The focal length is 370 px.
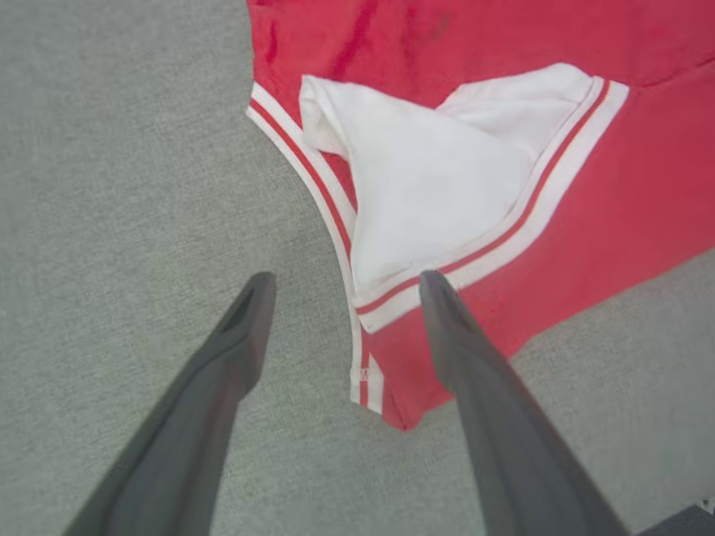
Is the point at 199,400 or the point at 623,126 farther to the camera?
the point at 623,126

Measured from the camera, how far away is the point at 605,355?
0.181m

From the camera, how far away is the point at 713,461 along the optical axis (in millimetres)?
189

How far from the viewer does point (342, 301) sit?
175 millimetres

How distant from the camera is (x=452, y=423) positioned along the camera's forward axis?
17.9cm

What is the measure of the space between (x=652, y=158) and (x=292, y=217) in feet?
0.611

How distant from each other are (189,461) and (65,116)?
209 millimetres

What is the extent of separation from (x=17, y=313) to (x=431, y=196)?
8.27 inches

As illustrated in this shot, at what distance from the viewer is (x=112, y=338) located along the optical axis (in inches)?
6.87

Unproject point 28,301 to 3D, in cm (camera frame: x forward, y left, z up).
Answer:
(17.7, 16.4, -1.7)

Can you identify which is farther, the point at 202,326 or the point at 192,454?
the point at 202,326

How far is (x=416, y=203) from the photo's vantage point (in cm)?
15.9

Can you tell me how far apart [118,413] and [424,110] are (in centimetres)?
20.1

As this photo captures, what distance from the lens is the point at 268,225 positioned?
177mm

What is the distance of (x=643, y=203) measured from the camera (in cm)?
17.7

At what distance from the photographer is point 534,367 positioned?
7.06 inches

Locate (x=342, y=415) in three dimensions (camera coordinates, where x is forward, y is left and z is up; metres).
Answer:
(0.175, 0.007, -0.070)

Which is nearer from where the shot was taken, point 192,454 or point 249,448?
point 192,454

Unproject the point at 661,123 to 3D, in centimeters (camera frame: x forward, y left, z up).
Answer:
(17.9, -15.9, 7.6)

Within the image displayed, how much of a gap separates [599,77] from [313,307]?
18.8cm

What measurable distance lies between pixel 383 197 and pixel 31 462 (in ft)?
0.699
